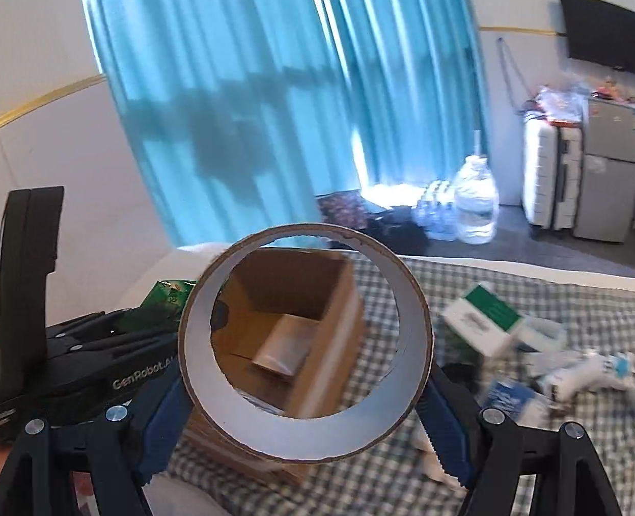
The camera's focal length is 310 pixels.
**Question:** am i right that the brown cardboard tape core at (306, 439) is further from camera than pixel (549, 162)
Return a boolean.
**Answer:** false

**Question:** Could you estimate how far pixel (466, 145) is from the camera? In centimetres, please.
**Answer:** I'd say 180.4 centimetres.

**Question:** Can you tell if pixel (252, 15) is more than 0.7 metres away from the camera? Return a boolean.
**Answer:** true

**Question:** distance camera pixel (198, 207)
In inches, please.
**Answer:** 39.5 inches.

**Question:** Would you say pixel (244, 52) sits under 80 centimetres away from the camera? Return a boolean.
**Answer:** false

